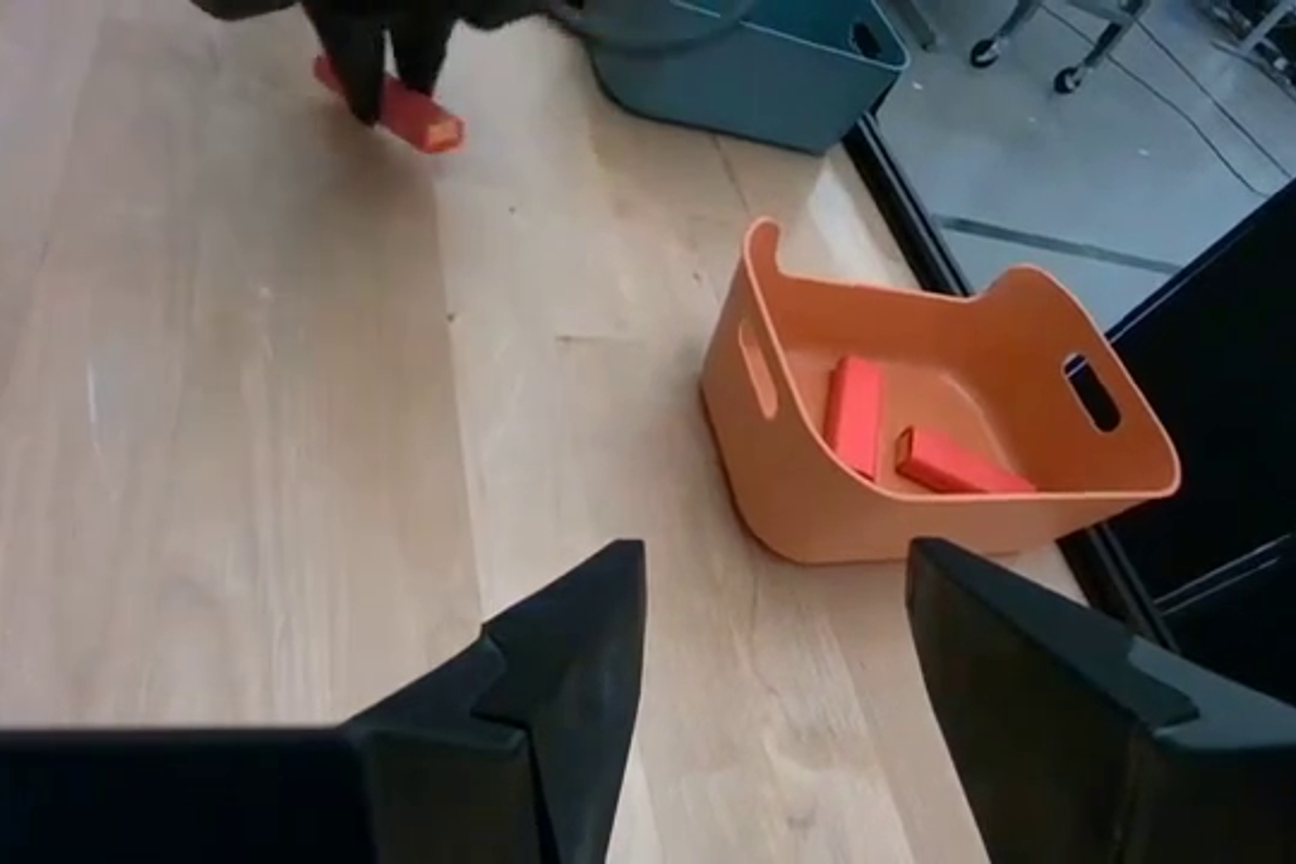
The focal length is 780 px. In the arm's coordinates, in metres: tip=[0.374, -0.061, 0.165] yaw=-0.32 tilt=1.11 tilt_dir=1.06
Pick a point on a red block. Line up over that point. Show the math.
Red block: at (937, 464)
Spot straight below the gripper: (541, 848)
Error right in the picture ≈ 0.169 m
Error up in the picture ≈ 0.183 m
Picture right, in the arm's axes = (cos(yaw), sin(yaw)) = (cos(-0.32), sin(-0.32)) = (0.949, -0.315)
Picture up, in the arm's axes = (-sin(yaw), cos(yaw)) = (0.315, 0.949)
Move = error right × picture right + error up × picture up = 0.169 × (0.949, -0.315) + 0.183 × (0.315, 0.949) = (0.218, 0.120) m
Target = tip + move = (0.374, -0.061) + (0.218, 0.120) = (0.592, 0.059) m
Distance to move = √(0.218² + 0.120²) = 0.249 m
Already lined up (within 0.02 m)? 0.249 ≥ 0.02, so no
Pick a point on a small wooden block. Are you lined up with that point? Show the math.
Small wooden block: at (416, 118)
Spot straight below the gripper: (541, 848)
Error right in the picture ≈ -0.109 m
Error up in the picture ≈ 0.291 m
Picture right, in the arm's axes = (cos(yaw), sin(yaw)) = (cos(-0.32), sin(-0.32)) = (0.949, -0.315)
Picture up, in the arm's axes = (-sin(yaw), cos(yaw)) = (0.315, 0.949)
Move = error right × picture right + error up × picture up = -0.109 × (0.949, -0.315) + 0.291 × (0.315, 0.949) = (-0.012, 0.310) m
Target = tip + move = (0.374, -0.061) + (-0.012, 0.310) = (0.362, 0.249) m
Distance to move = √((-0.012)² + 0.310²) = 0.310 m
Lined up (within 0.02 m)? 0.310 ≥ 0.02, so no
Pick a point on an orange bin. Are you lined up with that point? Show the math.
Orange bin: at (975, 356)
Spot straight below the gripper: (541, 848)
Error right in the picture ≈ 0.202 m
Error up in the picture ≈ 0.260 m
Picture right, in the arm's axes = (cos(yaw), sin(yaw)) = (cos(-0.32), sin(-0.32)) = (0.949, -0.315)
Picture up, in the arm's axes = (-sin(yaw), cos(yaw)) = (0.315, 0.949)
Move = error right × picture right + error up × picture up = 0.202 × (0.949, -0.315) + 0.260 × (0.315, 0.949) = (0.274, 0.183) m
Target = tip + move = (0.374, -0.061) + (0.274, 0.183) = (0.648, 0.122) m
Distance to move = √(0.274² + 0.183²) = 0.329 m
Lined up (within 0.02 m)? 0.329 ≥ 0.02, so no
